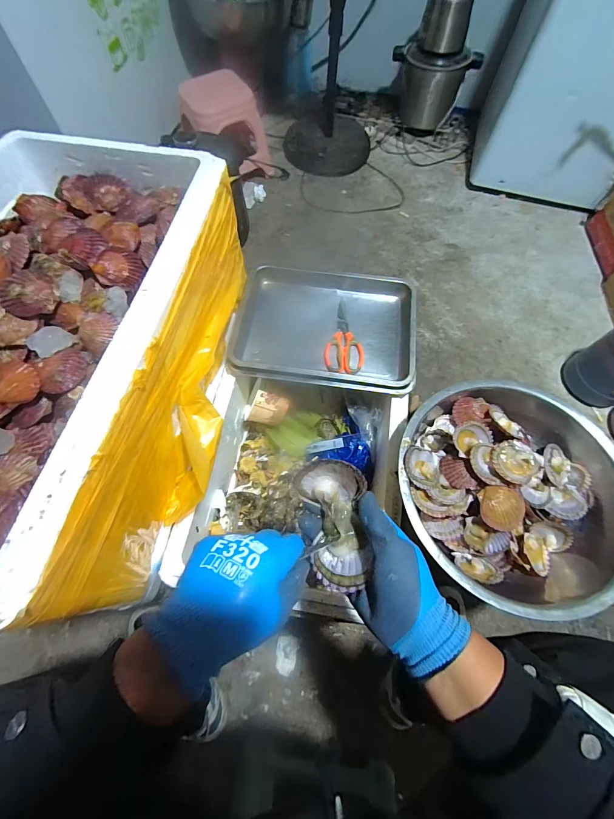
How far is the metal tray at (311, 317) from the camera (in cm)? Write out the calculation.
Opposite edges: (236, 318), (415, 340)
Actual size ≈ 39.9 cm
Apparent size = √((415 − 236)² + (340 − 318)²) = 180 px
Focal length ≈ 340 px
Distance = focal length × actual size / apparent size = 340 × 39.9 / 180 = 75.4 cm
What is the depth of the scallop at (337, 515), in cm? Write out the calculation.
Opposite edges: (329, 460), (337, 592)
Actual size ≈ 13.9 cm
Apparent size = √((337 − 329)² + (592 − 460)²) = 132 px
Distance = focal length × actual size / apparent size = 340 × 13.9 / 132 = 35.8 cm
